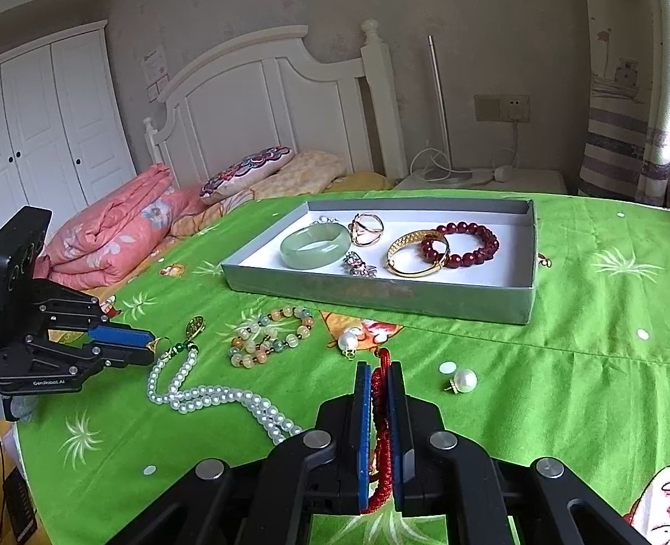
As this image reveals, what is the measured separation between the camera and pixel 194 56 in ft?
4.449

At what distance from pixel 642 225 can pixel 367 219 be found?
1.107 feet

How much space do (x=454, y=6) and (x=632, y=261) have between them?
39.09 inches

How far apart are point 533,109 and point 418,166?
43.5 cm

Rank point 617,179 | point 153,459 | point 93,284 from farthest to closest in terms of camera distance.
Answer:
point 93,284 → point 617,179 → point 153,459

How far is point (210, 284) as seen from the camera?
1.251ft

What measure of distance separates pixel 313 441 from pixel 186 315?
30.4cm

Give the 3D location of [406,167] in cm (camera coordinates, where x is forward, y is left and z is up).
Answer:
(114.5, -24.6, 37.2)

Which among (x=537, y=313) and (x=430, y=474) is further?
(x=537, y=313)

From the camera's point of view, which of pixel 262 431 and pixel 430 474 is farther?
pixel 262 431

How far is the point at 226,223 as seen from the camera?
1.895 ft

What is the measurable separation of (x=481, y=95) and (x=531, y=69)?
0.191 metres

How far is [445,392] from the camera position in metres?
0.181

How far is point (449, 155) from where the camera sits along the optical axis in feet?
3.265

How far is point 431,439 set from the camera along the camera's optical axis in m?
0.068

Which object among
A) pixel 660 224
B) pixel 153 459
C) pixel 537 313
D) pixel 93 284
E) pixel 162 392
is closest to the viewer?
pixel 153 459

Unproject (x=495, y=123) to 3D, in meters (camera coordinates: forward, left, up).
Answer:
(0.925, -0.495, 0.485)

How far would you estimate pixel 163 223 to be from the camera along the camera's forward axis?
1206mm

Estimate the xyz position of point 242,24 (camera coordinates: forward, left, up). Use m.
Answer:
(1.148, 0.434, 1.071)

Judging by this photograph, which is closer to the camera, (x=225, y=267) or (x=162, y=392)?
(x=162, y=392)

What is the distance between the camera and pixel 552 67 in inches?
28.65

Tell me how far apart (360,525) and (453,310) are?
0.156 meters

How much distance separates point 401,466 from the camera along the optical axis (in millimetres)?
63
